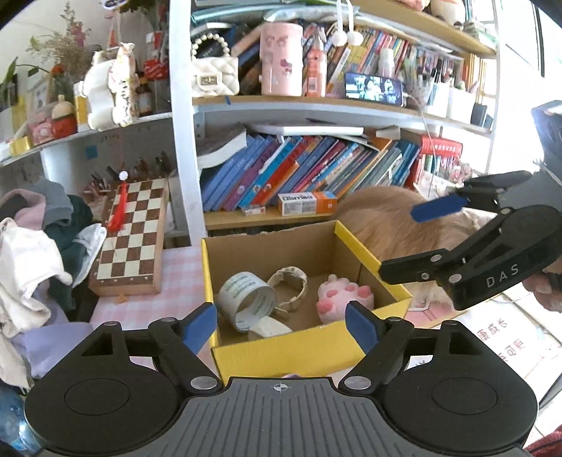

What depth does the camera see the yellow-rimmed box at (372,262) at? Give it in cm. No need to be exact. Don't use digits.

Thirty-six centimetres.

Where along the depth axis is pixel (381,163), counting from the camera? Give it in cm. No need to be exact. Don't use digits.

Sixty-eight centimetres.

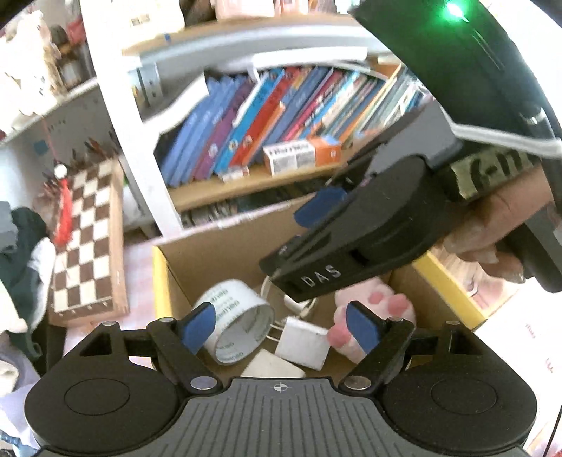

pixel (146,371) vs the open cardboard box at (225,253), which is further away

The open cardboard box at (225,253).

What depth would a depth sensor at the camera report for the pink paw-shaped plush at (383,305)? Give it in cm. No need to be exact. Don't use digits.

Twenty-two centimetres.

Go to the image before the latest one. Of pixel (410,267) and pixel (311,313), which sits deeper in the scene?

Pixel (311,313).

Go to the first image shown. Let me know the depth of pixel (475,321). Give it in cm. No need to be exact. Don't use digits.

Thirty-eight centimetres.

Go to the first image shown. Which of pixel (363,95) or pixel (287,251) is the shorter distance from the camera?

Pixel (287,251).

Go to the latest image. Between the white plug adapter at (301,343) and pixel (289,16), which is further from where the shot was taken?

Pixel (289,16).

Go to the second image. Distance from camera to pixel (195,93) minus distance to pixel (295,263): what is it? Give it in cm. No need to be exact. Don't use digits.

Twenty-three centimetres.

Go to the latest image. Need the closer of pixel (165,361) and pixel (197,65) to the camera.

Pixel (165,361).

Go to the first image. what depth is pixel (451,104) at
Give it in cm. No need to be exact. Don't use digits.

Fifty-four centimetres.

